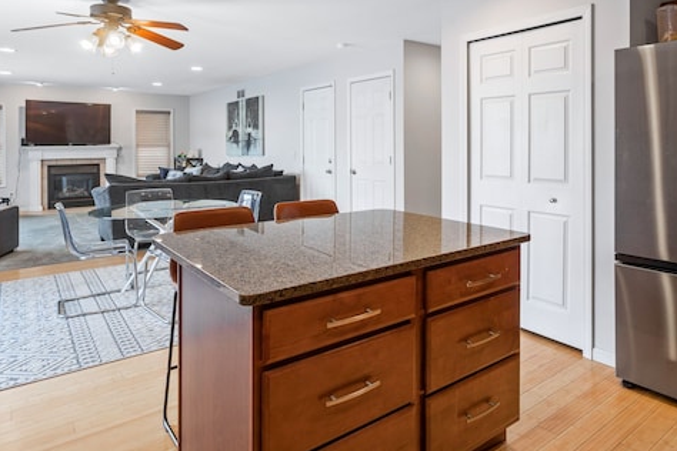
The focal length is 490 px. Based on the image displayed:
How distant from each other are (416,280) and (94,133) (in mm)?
10074

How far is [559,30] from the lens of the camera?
3020 mm

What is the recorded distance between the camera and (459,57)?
12.0 feet

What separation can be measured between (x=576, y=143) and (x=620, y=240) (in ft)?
2.40

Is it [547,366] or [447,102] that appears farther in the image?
[447,102]

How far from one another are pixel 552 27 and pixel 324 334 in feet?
8.92

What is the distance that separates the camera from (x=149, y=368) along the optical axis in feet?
9.52

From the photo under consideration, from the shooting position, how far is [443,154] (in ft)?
12.8

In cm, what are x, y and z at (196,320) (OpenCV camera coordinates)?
(-44, 29, 156)

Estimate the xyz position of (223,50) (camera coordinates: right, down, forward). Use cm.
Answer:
(-141, -216, 608)

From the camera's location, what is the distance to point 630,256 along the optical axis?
8.22ft

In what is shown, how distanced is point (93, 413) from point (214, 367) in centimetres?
137

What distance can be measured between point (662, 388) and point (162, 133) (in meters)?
10.4

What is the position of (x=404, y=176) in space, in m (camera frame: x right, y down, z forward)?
(0.76, -0.56, 5.51)

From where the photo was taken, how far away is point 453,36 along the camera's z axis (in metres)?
3.73

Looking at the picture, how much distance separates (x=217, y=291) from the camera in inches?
55.2

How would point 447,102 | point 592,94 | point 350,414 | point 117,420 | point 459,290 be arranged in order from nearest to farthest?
point 350,414 → point 459,290 → point 117,420 → point 592,94 → point 447,102

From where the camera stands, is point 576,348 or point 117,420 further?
point 576,348

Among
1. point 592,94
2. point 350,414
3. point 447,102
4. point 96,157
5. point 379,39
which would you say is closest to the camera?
point 350,414

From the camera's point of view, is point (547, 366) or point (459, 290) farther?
point (547, 366)

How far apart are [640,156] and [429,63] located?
11.8 ft

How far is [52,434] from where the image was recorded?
7.40 feet

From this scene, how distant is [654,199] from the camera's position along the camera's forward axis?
7.76 feet
